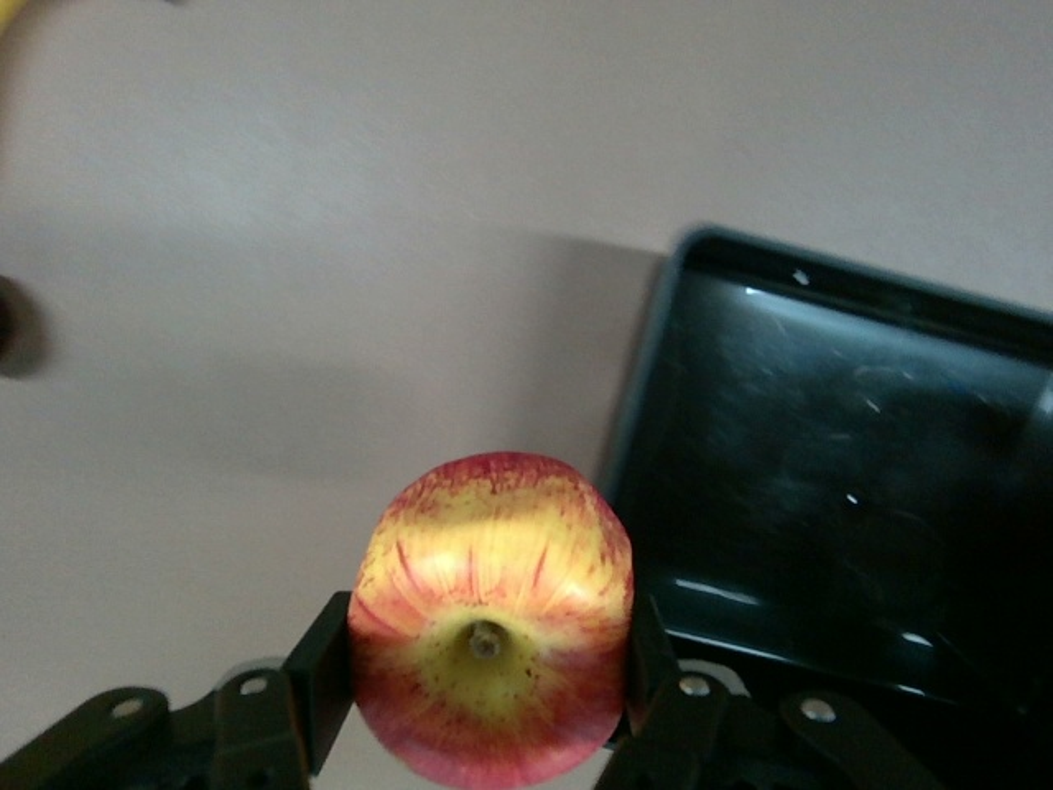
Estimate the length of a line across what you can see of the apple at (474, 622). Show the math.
True size ≈ 6.1 cm
Opposite edges: (347, 622), (629, 622)
Apparent size = 629 - 347 = 282 px
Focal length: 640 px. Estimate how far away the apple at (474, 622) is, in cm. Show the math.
Distance from the camera = focal length · true size / apparent size = 640 · 6.1 / 282 = 13.8 cm
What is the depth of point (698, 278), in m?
0.351
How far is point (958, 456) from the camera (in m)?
0.365
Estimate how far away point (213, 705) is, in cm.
10.8
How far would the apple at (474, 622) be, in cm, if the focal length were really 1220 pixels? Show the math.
Distance from the camera = focal length · true size / apparent size = 1220 · 6.1 / 282 = 26.4 cm
